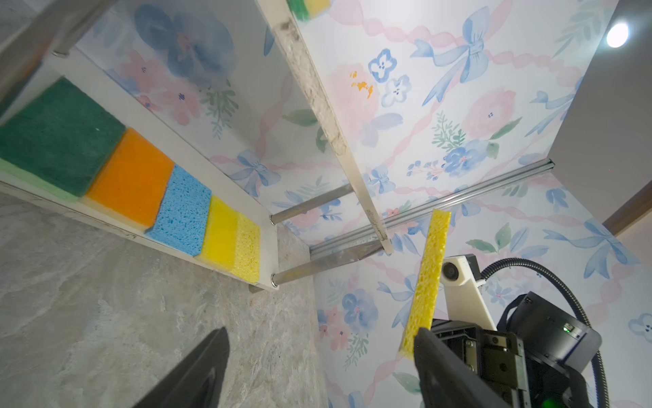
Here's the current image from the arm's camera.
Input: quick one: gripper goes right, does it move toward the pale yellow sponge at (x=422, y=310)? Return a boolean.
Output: true
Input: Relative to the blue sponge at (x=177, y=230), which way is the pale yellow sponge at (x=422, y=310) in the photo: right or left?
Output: right
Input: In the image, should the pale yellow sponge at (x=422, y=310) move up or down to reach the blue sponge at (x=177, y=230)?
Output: up
